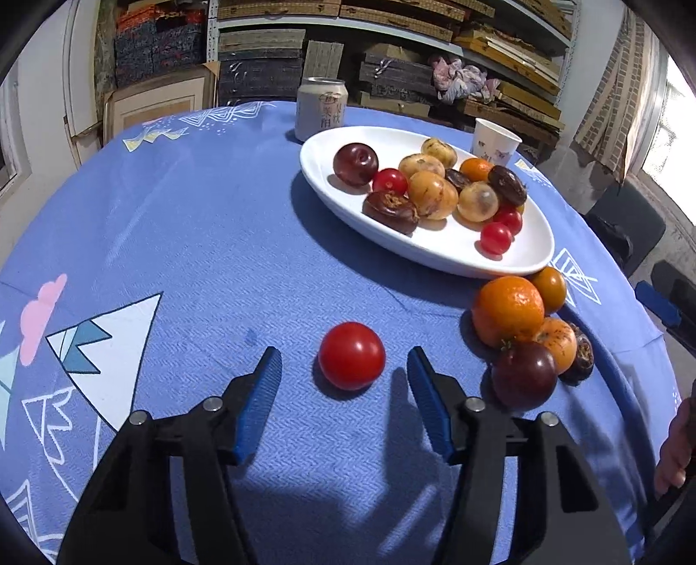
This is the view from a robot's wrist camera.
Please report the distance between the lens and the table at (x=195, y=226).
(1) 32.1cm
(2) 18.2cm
2
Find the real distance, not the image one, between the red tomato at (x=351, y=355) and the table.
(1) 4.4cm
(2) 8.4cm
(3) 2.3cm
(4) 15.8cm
4
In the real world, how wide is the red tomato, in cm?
3.0cm.
